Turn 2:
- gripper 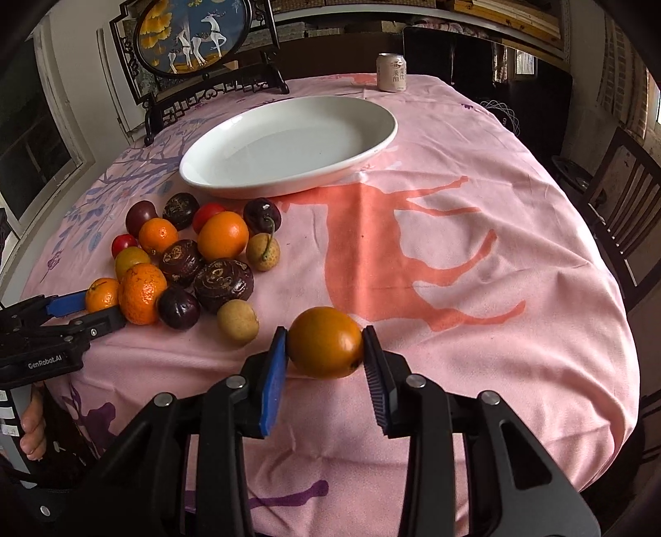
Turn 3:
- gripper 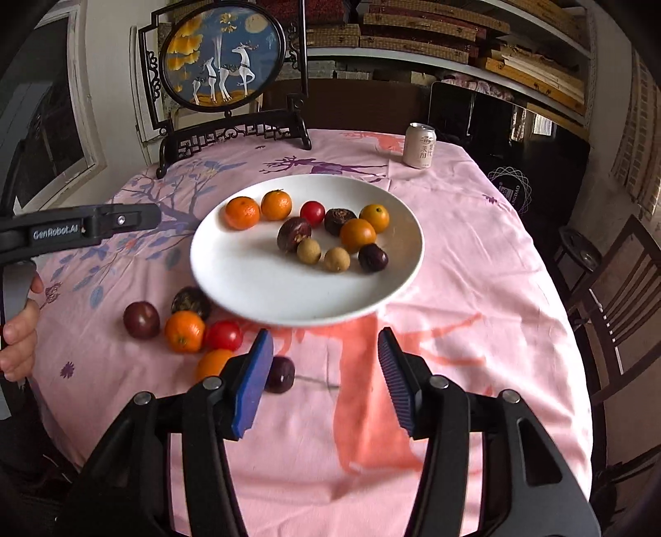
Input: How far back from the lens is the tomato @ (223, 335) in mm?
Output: 189
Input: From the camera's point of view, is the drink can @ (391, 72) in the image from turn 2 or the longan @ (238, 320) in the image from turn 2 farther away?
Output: drink can
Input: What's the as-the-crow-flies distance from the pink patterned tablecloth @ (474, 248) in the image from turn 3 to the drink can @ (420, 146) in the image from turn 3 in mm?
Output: 270
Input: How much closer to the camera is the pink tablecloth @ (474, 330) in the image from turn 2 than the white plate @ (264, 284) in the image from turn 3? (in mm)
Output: 126
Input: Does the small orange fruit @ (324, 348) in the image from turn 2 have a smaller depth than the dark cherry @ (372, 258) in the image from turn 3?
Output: Yep
